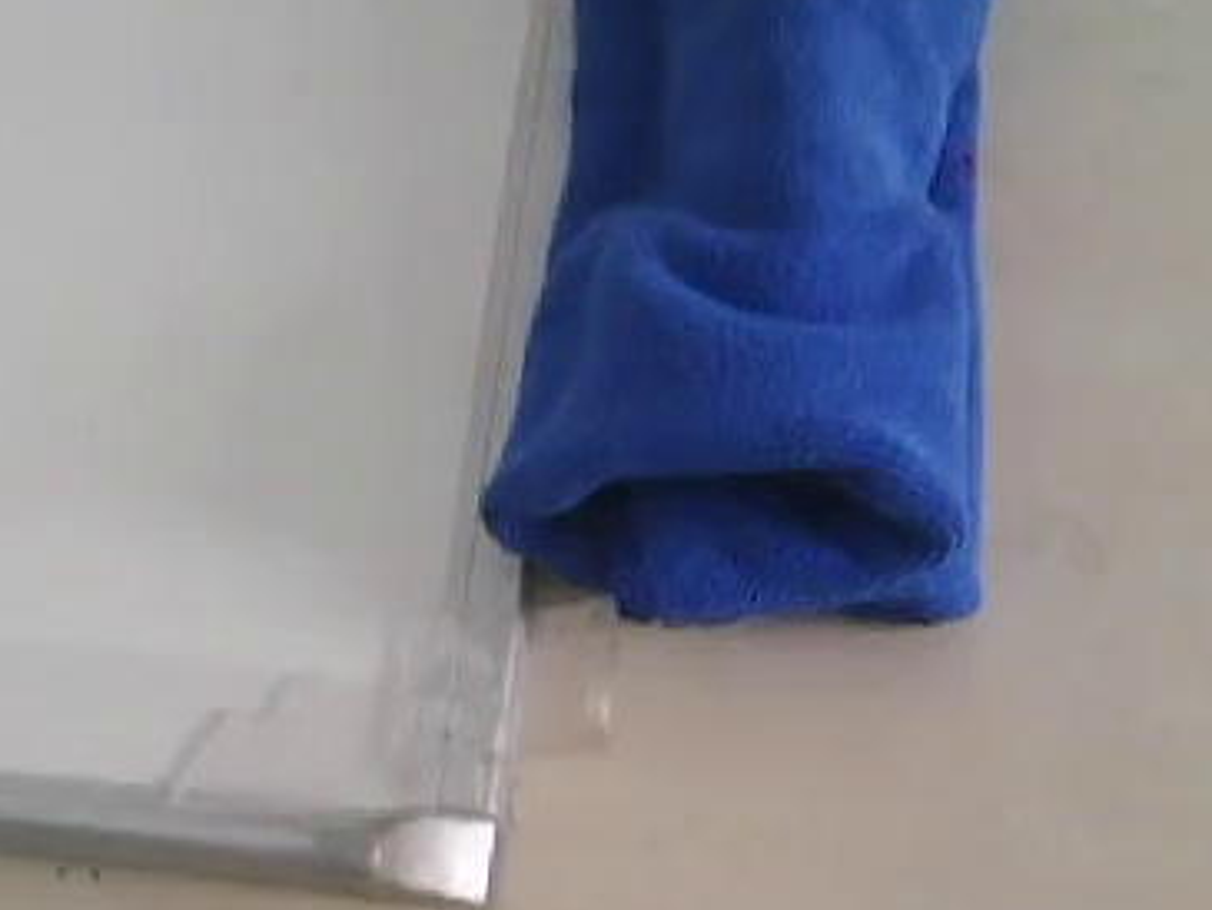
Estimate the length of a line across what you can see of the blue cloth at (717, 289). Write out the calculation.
Actual span ≈ 7.5 cm
Edge pixels: (546, 284), (981, 298)
Span in pixels = √((981 - 546)² + (298 - 284)²) = 435 px
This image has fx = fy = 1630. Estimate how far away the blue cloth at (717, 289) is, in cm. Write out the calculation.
Depth = focal length · actual span / span in pixels = 1630 · 7.5 / 435 = 28.1 cm
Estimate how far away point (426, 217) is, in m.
0.324
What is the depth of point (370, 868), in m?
0.269
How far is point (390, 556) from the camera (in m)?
0.306
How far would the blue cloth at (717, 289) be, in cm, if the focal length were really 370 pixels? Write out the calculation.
Depth = focal length · actual span / span in pixels = 370 · 7.5 / 435 = 6.4 cm
